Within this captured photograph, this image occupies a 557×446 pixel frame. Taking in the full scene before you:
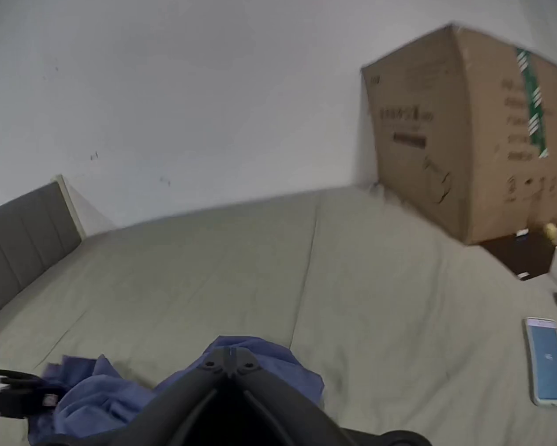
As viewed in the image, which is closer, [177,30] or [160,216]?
[177,30]

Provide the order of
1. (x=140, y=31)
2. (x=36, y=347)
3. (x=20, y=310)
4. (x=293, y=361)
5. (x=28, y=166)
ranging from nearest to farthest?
(x=293, y=361)
(x=36, y=347)
(x=20, y=310)
(x=140, y=31)
(x=28, y=166)

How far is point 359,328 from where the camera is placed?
347 mm

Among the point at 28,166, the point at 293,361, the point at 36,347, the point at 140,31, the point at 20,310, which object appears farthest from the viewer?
the point at 28,166

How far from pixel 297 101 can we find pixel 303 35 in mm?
290

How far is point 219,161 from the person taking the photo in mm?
1015

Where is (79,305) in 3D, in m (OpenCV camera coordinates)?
(-0.500, 0.208, 0.473)

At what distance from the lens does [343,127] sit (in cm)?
98.9

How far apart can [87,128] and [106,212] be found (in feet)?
1.455

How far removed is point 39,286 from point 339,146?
1.321 m

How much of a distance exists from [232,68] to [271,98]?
198mm

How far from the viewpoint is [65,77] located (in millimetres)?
782

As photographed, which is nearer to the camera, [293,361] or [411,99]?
[293,361]

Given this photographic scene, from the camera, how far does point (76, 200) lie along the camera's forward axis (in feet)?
3.339

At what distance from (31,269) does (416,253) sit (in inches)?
53.36

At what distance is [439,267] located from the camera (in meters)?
0.445

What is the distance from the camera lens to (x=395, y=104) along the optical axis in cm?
72.7

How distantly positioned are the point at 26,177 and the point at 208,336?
1531mm

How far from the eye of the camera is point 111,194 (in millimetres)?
1029

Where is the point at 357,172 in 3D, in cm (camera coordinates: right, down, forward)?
(34.7, -21.9, 106.0)

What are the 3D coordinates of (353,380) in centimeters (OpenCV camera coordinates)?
(10.3, 19.0, 26.6)

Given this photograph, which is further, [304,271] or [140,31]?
[140,31]

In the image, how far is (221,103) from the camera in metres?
0.929
